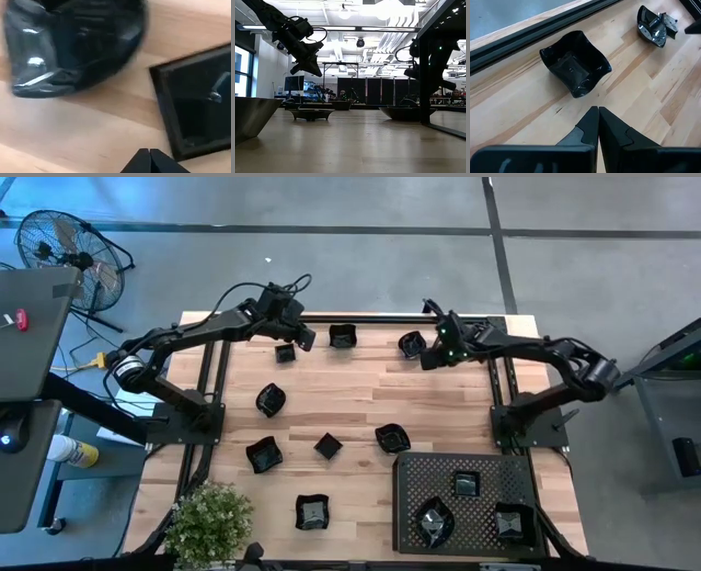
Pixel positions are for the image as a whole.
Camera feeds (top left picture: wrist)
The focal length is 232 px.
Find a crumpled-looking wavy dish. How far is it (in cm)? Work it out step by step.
Location: (72, 38)
Edges: (6, 43), (140, 43)
Apparent span = 140 - 6 = 134 px
Actual span ~ 8.2 cm
Depth = focal length * actual span / apparent span = 232 * 8.2 / 134 = 14.2 cm
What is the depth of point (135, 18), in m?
0.14
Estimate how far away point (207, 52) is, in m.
0.14
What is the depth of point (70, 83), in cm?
13.3
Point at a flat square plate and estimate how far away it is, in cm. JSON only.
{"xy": [216, 96], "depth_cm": 13.9}
